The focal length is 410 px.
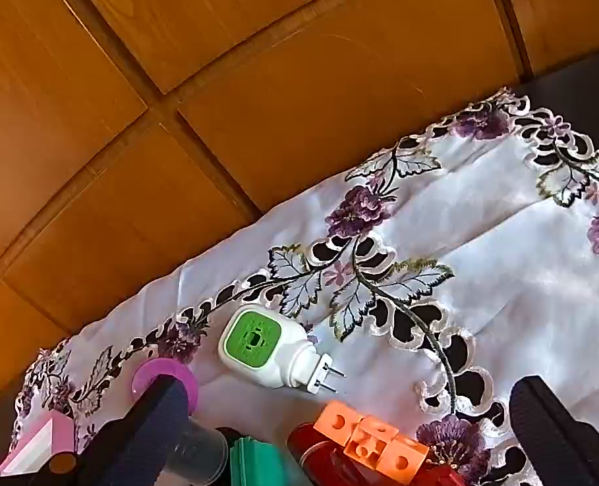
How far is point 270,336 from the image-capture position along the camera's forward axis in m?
0.266

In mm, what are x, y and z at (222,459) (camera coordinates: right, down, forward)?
(-54, 139, 234)

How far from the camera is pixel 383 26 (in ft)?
1.250

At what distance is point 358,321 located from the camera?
0.924 ft

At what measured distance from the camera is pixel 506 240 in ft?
0.827

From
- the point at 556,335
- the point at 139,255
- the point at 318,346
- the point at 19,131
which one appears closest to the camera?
the point at 556,335

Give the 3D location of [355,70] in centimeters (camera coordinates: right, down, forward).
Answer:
(5.7, -18.8, 40.9)

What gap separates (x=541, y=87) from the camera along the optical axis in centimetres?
34.0

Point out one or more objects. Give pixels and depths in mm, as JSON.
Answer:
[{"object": "orange block", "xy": [373, 442], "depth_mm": 188}]

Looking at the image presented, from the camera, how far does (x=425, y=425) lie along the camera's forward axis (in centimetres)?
20.4

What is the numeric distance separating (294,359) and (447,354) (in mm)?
99

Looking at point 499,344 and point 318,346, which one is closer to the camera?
point 499,344

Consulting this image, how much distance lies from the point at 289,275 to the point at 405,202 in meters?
0.119

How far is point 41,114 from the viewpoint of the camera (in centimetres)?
38.9

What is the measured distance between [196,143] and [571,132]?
386 mm

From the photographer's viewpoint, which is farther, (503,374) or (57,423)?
(57,423)

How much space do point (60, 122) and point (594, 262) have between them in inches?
20.74

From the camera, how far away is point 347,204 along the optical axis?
377 mm
